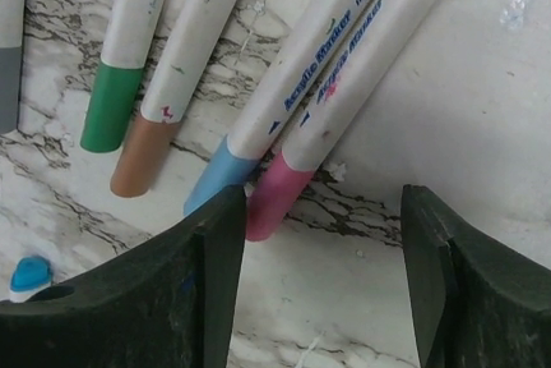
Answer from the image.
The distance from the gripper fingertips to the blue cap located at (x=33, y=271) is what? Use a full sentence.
Right now, the blue cap located at (x=33, y=271) is 11.7 cm from the gripper tips.

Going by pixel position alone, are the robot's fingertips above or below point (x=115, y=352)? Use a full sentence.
The robot's fingertips appear above point (x=115, y=352) in the photo.

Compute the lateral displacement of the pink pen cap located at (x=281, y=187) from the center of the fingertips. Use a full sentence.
Measured left/right from the fingertips, the pink pen cap located at (x=281, y=187) sits 1.3 cm to the left.

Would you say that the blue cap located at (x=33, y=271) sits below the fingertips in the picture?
Yes.

